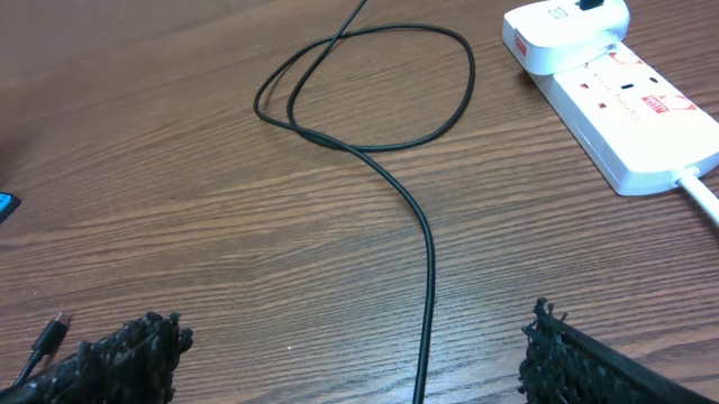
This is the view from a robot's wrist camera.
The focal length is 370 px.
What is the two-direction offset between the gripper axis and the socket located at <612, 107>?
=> right: 16.3 centimetres and up: 3.0 centimetres
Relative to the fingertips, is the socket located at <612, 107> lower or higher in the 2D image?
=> higher
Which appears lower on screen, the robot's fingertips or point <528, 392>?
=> point <528, 392>
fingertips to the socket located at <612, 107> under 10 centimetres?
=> nope
